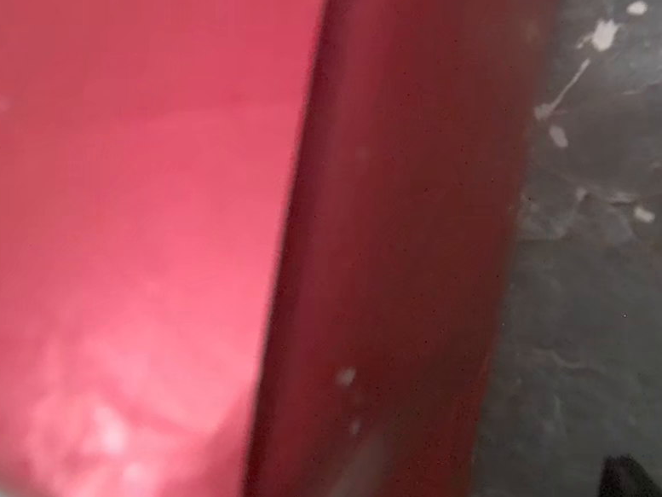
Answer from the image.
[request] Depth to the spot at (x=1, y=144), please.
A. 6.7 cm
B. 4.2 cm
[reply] A.
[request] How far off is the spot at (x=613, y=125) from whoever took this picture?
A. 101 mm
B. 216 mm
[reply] A.
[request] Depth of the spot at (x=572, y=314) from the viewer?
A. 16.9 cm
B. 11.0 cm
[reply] B.
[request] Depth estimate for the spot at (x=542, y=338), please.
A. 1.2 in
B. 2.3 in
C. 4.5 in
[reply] C.
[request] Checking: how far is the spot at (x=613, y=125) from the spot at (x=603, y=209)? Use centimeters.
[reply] 1.5 cm.
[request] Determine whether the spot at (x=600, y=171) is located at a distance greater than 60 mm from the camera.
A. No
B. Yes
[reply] B.
